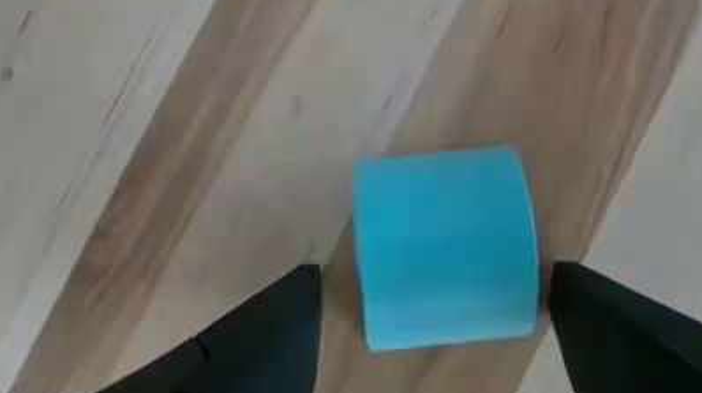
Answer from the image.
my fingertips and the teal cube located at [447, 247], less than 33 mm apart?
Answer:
Yes
